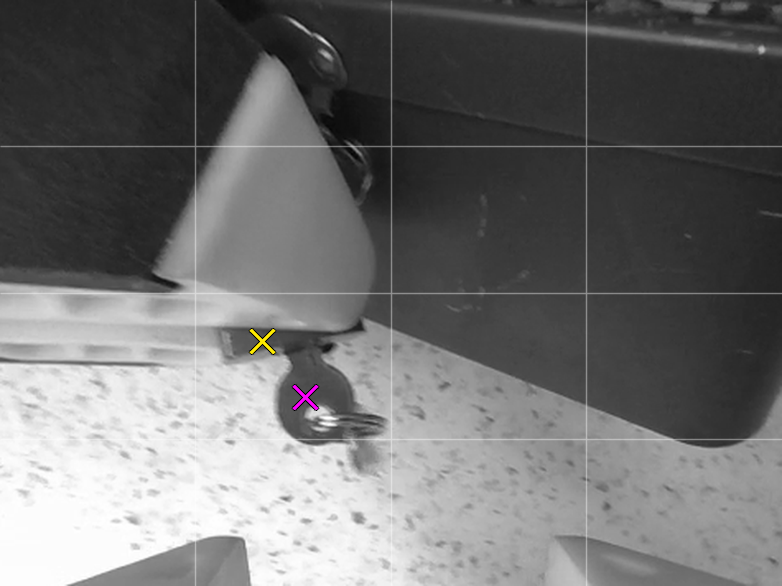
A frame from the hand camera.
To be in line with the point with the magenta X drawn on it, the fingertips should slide 1.5 cm to the left.
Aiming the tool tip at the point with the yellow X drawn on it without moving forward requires 2.1 cm to the left and 2.4 cm up.
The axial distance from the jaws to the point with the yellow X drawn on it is 2.5 cm.
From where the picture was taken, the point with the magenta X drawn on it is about 11.1 cm away.
